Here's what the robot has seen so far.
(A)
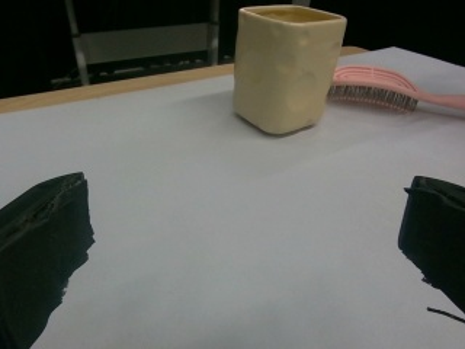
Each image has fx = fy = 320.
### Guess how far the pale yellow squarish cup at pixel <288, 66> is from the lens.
285 mm

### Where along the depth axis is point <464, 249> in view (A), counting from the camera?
70 mm

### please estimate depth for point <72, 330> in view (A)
159 mm

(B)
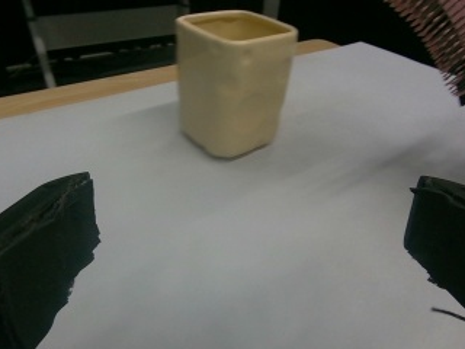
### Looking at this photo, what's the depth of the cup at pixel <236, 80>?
245 mm

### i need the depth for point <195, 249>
221 mm

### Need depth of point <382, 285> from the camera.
213 mm

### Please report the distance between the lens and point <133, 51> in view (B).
2093 mm

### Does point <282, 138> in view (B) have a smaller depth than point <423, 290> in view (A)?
Nope

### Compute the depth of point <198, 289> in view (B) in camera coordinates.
197 mm

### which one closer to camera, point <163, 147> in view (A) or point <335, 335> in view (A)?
Point <335, 335> in view (A)

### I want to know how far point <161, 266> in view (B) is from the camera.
207 mm

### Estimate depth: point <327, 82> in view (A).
323 mm

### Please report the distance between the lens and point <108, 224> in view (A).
220 mm

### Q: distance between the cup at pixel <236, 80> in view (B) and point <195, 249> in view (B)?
131 mm

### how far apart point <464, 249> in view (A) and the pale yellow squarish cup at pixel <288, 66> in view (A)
243 mm

